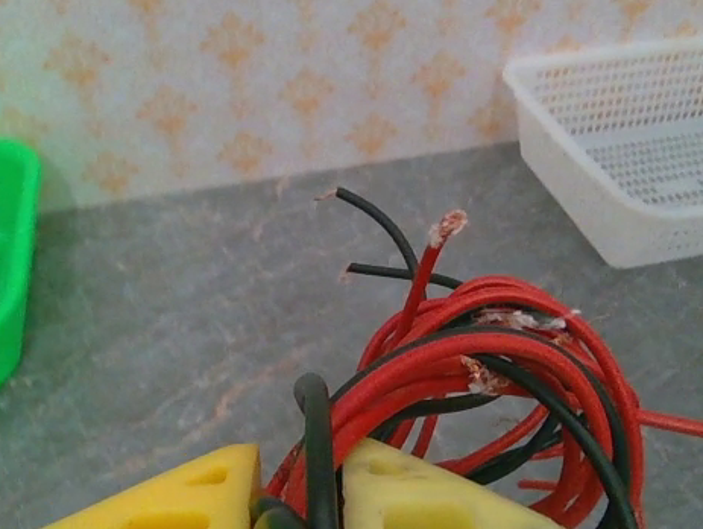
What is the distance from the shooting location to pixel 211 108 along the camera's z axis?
0.588 m

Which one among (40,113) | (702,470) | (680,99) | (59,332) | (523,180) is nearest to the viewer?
(702,470)

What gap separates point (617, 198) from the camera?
0.491 metres

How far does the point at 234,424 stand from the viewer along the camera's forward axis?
452 mm

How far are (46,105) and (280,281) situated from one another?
10.90 inches

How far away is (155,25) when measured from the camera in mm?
516

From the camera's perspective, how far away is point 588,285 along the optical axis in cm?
56.6

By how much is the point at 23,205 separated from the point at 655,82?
67.8cm

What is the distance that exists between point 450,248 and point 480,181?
0.377 ft

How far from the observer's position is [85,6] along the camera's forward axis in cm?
48.8

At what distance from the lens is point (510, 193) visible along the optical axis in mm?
657

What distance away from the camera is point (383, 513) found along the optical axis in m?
0.071

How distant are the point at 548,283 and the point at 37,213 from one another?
52.2 centimetres

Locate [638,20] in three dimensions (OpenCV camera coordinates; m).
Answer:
(0.308, -0.263, 0.661)

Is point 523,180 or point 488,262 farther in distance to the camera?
point 523,180

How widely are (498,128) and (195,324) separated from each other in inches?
16.59

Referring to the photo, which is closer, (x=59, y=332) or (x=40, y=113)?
(x=59, y=332)

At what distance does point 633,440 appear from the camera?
12.7cm

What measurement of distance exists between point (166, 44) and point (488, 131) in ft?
1.233

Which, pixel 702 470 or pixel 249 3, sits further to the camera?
pixel 249 3

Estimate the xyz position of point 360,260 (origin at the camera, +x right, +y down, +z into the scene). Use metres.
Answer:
(0.008, -0.004, 0.577)

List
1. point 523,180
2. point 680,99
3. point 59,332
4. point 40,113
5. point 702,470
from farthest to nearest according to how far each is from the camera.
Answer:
point 680,99 → point 523,180 → point 40,113 → point 59,332 → point 702,470

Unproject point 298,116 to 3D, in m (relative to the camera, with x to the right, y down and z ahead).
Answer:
(-0.057, -0.156, 0.623)
